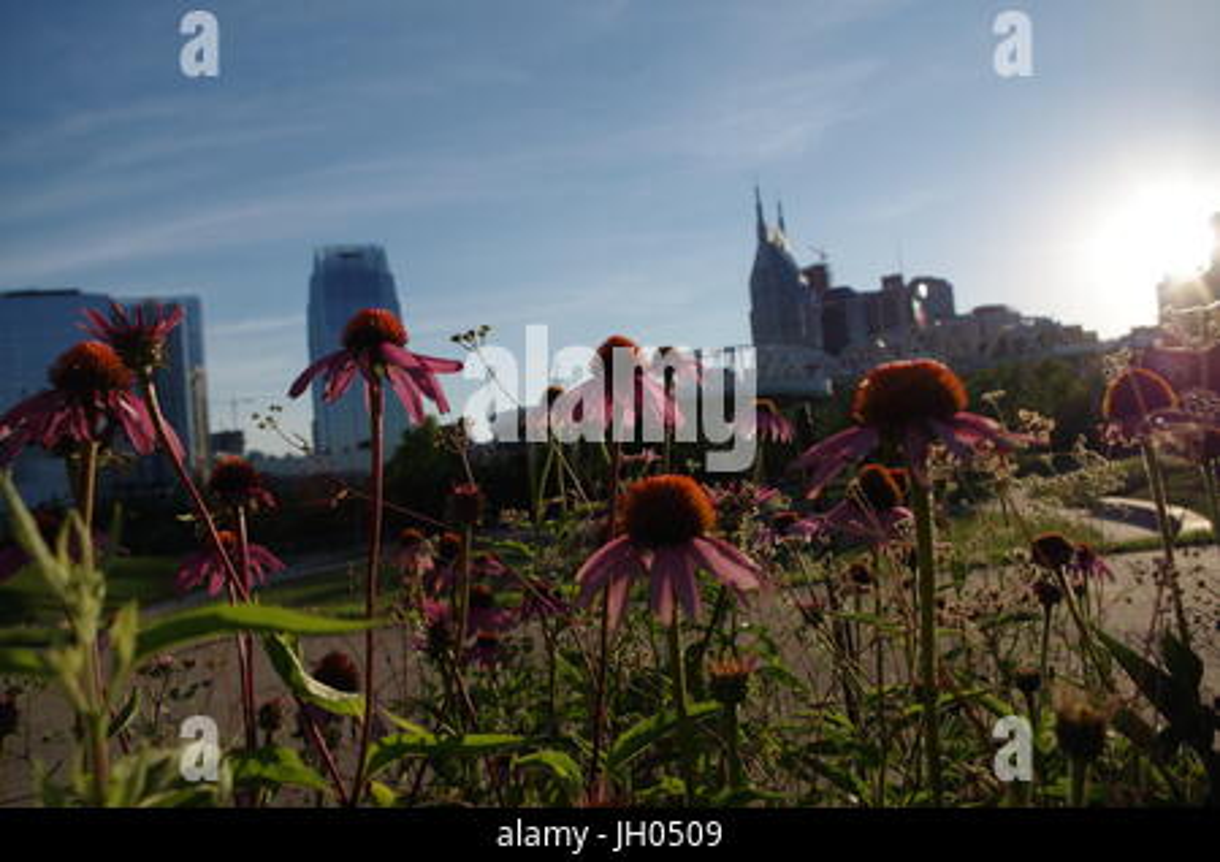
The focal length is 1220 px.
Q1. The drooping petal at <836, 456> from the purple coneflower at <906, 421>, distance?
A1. about 29 mm

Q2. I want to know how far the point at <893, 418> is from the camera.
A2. about 452 mm

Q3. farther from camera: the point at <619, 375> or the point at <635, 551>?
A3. the point at <619, 375>

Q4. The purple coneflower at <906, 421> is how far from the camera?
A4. about 451 mm

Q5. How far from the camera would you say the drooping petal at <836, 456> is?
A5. about 458 mm

